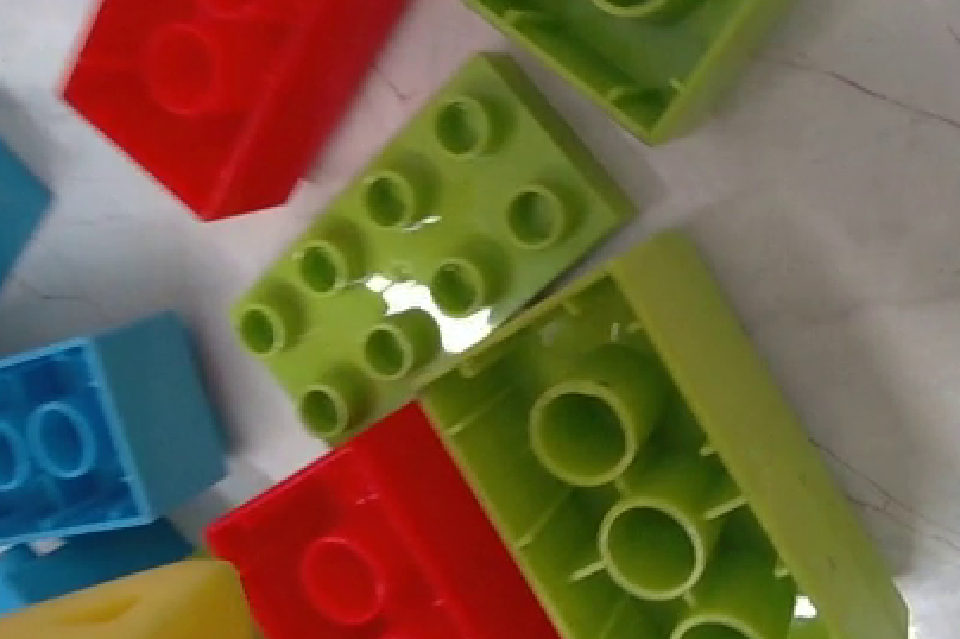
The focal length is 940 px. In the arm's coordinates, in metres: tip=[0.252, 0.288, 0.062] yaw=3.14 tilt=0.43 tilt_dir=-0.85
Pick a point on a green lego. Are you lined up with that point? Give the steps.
Green lego: at (623, 435)
Spot straight below the gripper: (658, 531)
Offset right in the image ≈ -0.006 m
Offset up in the image ≈ 0.009 m
Image right, in the arm's axes = (cos(yaw), sin(yaw)) = (cos(3.14), sin(3.14)) = (-1.000, 0.002)
Image up, in the arm's axes = (-sin(yaw), cos(yaw)) = (-0.002, -1.000)
Move = offset right * image right + offset up * image up = -0.006 * (-1.000, 0.002) + 0.009 * (-0.002, -1.000) = (0.006, -0.009) m
Target = tip + move = (0.252, 0.288) + (0.006, -0.009) = (0.258, 0.279) m
Distance to move = sqrt(0.006^2 + (-0.009)^2) = 0.011 m
Lined up (within 0.02 m)? 0.011 < 0.02, so yes
